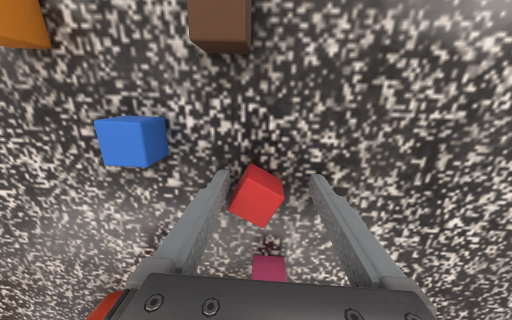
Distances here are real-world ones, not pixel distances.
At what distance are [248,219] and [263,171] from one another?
41mm

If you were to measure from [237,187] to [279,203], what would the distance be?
38mm

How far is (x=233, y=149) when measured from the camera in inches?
6.29

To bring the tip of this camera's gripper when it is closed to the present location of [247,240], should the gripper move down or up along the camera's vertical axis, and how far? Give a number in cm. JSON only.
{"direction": "down", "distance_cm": 6.5}

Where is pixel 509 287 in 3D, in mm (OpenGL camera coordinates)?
(266, -134, -194)

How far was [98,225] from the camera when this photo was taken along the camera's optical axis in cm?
19.5

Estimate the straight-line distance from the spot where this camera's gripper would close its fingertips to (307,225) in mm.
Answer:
62

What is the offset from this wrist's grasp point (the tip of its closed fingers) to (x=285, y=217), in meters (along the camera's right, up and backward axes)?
(0.017, -0.037, -0.013)

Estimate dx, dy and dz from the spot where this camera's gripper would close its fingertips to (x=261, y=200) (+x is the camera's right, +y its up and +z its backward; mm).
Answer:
(-8, -12, 30)

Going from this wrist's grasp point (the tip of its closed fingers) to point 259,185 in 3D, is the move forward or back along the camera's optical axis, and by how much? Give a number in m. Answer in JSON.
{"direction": "back", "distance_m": 0.033}

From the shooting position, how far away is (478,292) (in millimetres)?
199

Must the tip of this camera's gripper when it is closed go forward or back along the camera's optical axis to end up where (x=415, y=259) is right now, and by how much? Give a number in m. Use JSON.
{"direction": "forward", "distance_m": 0.022}

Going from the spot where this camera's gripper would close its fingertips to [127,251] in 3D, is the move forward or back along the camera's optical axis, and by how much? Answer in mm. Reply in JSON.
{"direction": "forward", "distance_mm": 38}

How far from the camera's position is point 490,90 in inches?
5.32

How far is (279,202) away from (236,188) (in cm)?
4.0

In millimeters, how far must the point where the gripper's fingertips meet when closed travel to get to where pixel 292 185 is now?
22

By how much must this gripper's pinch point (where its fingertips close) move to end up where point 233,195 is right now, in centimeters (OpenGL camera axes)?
(-3.0, -1.0, 1.7)

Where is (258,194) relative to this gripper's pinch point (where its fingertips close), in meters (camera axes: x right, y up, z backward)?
(-0.010, -0.007, 0.031)

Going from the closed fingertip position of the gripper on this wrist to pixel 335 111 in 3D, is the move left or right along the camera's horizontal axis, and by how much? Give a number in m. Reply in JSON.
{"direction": "right", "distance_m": 0.050}

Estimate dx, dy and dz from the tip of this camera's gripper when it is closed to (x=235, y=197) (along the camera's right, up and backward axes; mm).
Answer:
(-27, -10, 29)
